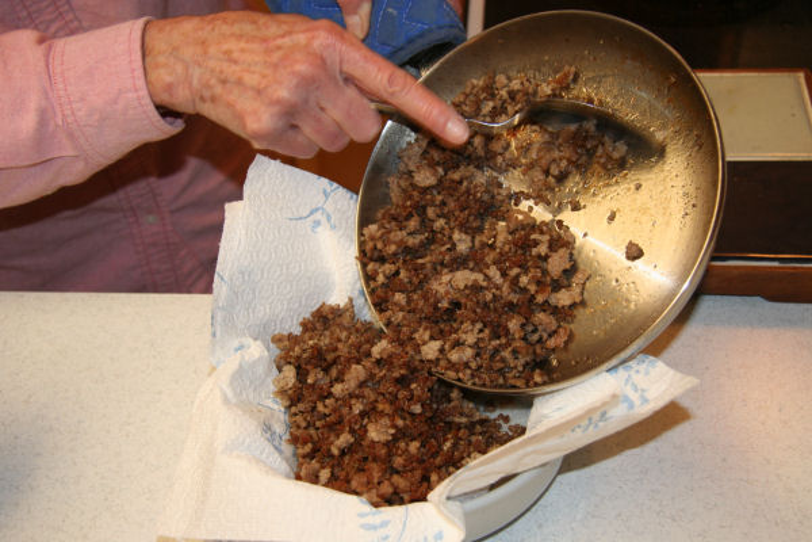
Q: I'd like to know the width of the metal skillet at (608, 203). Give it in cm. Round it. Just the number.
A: 24
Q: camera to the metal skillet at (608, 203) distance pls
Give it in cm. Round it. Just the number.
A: 57
